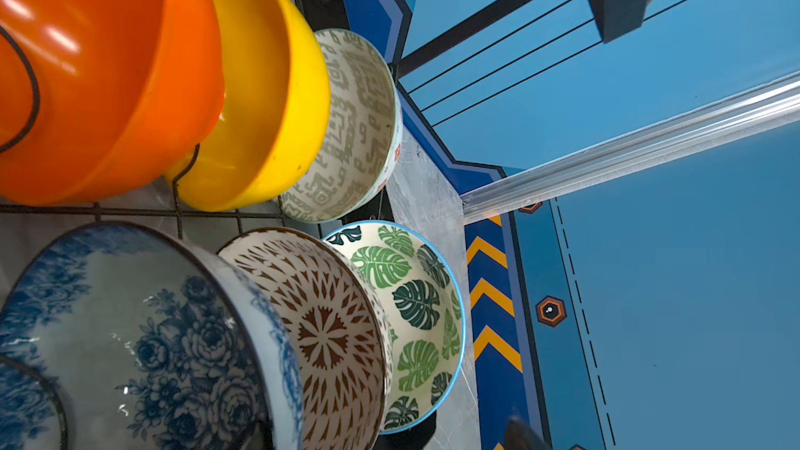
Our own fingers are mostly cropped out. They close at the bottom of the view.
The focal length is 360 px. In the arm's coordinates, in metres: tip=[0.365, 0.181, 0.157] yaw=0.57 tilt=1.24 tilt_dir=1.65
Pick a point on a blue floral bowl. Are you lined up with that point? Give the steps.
Blue floral bowl: pixel (138, 356)
Spot straight below the gripper: (195, 445)
Gap right in the picture ≈ -0.027 m
Gap up in the picture ≈ 0.029 m
Picture right, in the arm's axes = (cos(yaw), sin(yaw)) = (cos(0.57), sin(0.57)) = (0.842, 0.540)
Picture up, in the arm's axes = (-sin(yaw), cos(yaw)) = (-0.540, 0.842)
Move = gap right × picture right + gap up × picture up = -0.027 × (0.842, 0.540) + 0.029 × (-0.540, 0.842) = (-0.038, 0.010) m
Goal = tip + move = (0.365, 0.181) + (-0.038, 0.010) = (0.327, 0.191) m
Length of the move = √((-0.038)² + 0.010²) = 0.039 m
Lined up (within 0.02 m)? 0.039 ≥ 0.02, so no
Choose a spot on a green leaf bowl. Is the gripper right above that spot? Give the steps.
Green leaf bowl: pixel (415, 311)
Spot straight below the gripper: (195, 445)
Gap right in the picture ≈ 0.127 m
Gap up in the picture ≈ 0.084 m
Picture right, in the arm's axes = (cos(yaw), sin(yaw)) = (cos(0.57), sin(0.57)) = (0.842, 0.540)
Picture up, in the arm's axes = (-sin(yaw), cos(yaw)) = (-0.540, 0.842)
Move = gap right × picture right + gap up × picture up = 0.127 × (0.842, 0.540) + 0.084 × (-0.540, 0.842) = (0.062, 0.139) m
Goal = tip + move = (0.365, 0.181) + (0.062, 0.139) = (0.427, 0.320) m
Length of the move = √(0.062² + 0.139²) = 0.152 m
Lined up (within 0.02 m)? 0.152 ≥ 0.02, so no
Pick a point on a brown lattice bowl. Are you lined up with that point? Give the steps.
Brown lattice bowl: pixel (326, 333)
Spot straight below the gripper: (195, 445)
Gap right in the picture ≈ 0.053 m
Gap up in the picture ≈ 0.053 m
Picture right, in the arm's axes = (cos(yaw), sin(yaw)) = (cos(0.57), sin(0.57)) = (0.842, 0.540)
Picture up, in the arm's axes = (-sin(yaw), cos(yaw)) = (-0.540, 0.842)
Move = gap right × picture right + gap up × picture up = 0.053 × (0.842, 0.540) + 0.053 × (-0.540, 0.842) = (0.016, 0.073) m
Goal = tip + move = (0.365, 0.181) + (0.016, 0.073) = (0.381, 0.254) m
Length of the move = √(0.016² + 0.073²) = 0.075 m
Lined up (within 0.02 m)? 0.075 ≥ 0.02, so no
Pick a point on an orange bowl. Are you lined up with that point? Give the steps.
Orange bowl: pixel (72, 68)
Spot straight below the gripper: (195, 445)
Gap right in the picture ≈ -0.089 m
Gap up in the picture ≈ 0.127 m
Picture right, in the arm's axes = (cos(yaw), sin(yaw)) = (cos(0.57), sin(0.57)) = (0.842, 0.540)
Picture up, in the arm's axes = (-sin(yaw), cos(yaw)) = (-0.540, 0.842)
Move = gap right × picture right + gap up × picture up = -0.089 × (0.842, 0.540) + 0.127 × (-0.540, 0.842) = (-0.144, 0.059) m
Goal = tip + move = (0.365, 0.181) + (-0.144, 0.059) = (0.221, 0.240) m
Length of the move = √((-0.144)² + 0.059²) = 0.156 m
Lined up (within 0.02 m)? 0.156 ≥ 0.02, so no
